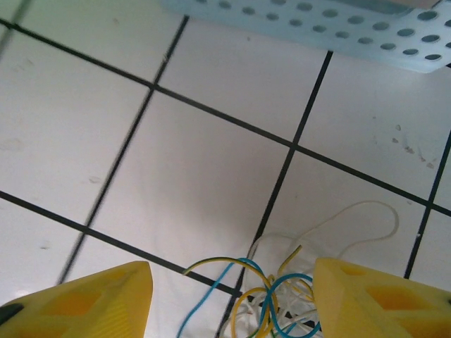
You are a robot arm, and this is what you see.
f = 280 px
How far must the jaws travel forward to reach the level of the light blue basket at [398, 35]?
Counting only the direction the gripper points, the light blue basket is ahead of the jaw tips by 10.7 centimetres.
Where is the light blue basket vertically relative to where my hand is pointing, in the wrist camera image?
On the wrist cam picture, the light blue basket is away from where the fingers aim, vertically, by 7.2 centimetres up.
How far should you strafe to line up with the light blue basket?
The left/right displacement of the light blue basket relative to the tool tip is 9.6 centimetres to the right.
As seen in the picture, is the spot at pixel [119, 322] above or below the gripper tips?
In the picture, the spot at pixel [119, 322] is below the gripper tips.
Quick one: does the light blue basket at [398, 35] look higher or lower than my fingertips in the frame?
In the frame, the light blue basket at [398, 35] appears higher than the fingertips.
